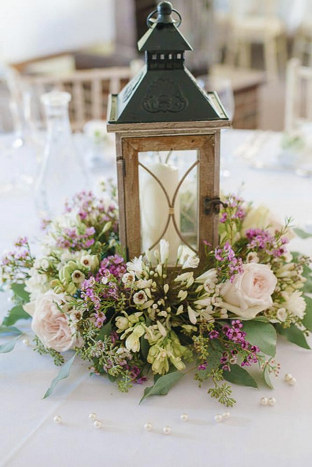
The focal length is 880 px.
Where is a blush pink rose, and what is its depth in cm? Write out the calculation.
Pixel: (52, 321)
Opposite edges: (38, 295), (66, 349)
Size in the image = √((66 − 38)² + (349 − 295)²) = 61 px
Physical size ≈ 8.6 cm
Depth = focal length × physical size ÷ size in the image = 880 × 8.6 ÷ 61 = 124.1 cm
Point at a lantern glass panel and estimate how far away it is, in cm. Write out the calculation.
Pixel: (169, 200)
Opposite edges: (167, 151), (171, 264)
Size in the image = √((171 − 167)² + (264 − 151)²) = 113 px
Physical size ≈ 16.6 cm
Depth = focal length × physical size ÷ size in the image = 880 × 16.6 ÷ 113 = 129.3 cm
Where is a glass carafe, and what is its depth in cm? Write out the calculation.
Pixel: (58, 160)
Opposite edges: (57, 215), (59, 91)
Size in the image = √((59 − 57)² + (215 − 91)²) = 124 px
Physical size ≈ 23.5 cm
Depth = focal length × physical size ÷ size in the image = 880 × 23.5 ÷ 124 = 166.8 cm
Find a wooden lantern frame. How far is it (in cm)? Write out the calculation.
Pixel: (167, 142)
Opposite edges: (137, 256), (183, 122)
Size in the image = √((183 − 137)² + (256 − 122)²) = 142 px
Physical size ≈ 19.8 cm
Depth = focal length × physical size ÷ size in the image = 880 × 19.8 ÷ 142 = 122.7 cm
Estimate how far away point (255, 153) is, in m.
2.035
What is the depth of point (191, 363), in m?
1.249
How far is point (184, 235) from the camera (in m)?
1.312
